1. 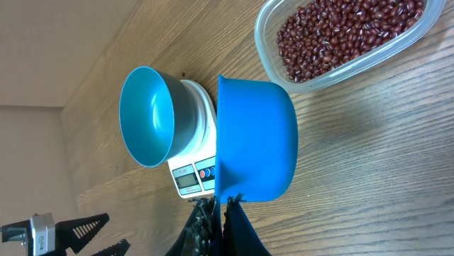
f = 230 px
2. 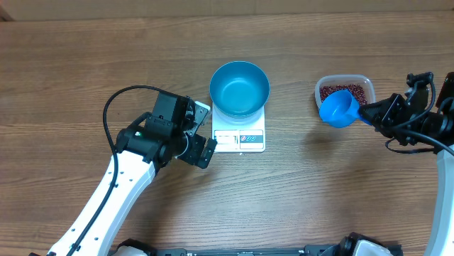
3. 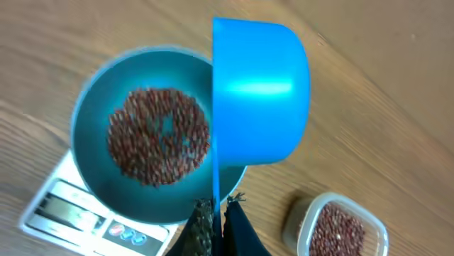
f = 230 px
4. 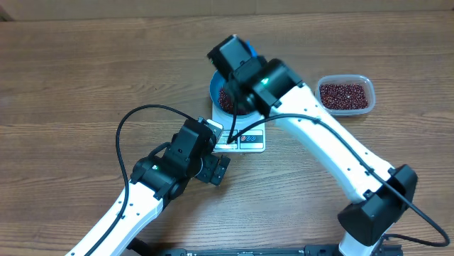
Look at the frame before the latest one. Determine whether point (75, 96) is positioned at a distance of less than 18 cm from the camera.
no
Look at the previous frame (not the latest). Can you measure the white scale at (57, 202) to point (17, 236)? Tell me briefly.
Close to 5.4 cm.
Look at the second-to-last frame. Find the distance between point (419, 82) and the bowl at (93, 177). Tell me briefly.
They're about 70.6 cm apart.
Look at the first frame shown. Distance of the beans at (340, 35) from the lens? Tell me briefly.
23.1 cm or so.
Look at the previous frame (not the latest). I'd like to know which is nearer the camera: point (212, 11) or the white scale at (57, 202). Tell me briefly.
The white scale at (57, 202) is closest.
